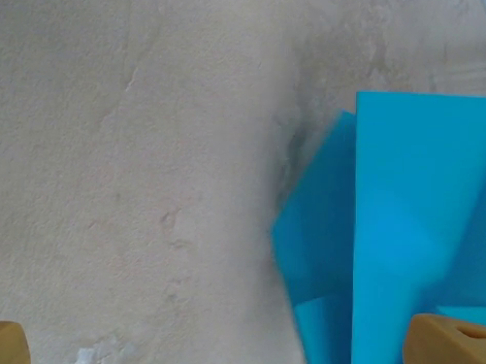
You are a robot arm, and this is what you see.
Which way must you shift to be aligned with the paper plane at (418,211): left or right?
right
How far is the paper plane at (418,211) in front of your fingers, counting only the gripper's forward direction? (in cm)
9.7
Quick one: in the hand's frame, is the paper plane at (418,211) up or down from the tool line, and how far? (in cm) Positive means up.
-2.2
